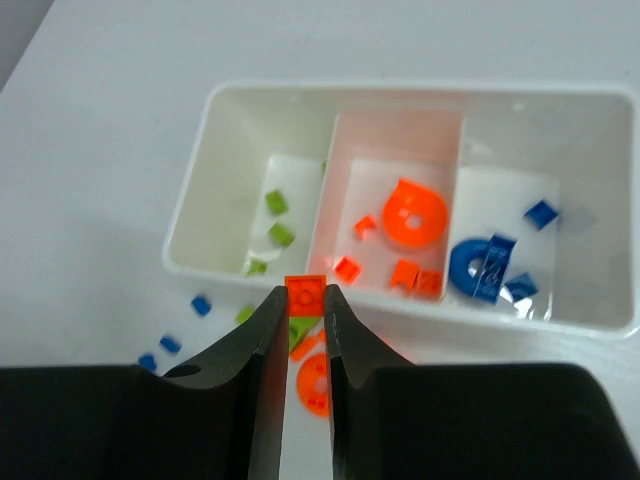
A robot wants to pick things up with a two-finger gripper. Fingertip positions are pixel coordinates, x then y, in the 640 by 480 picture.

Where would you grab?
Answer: [[160, 360], [183, 332]]

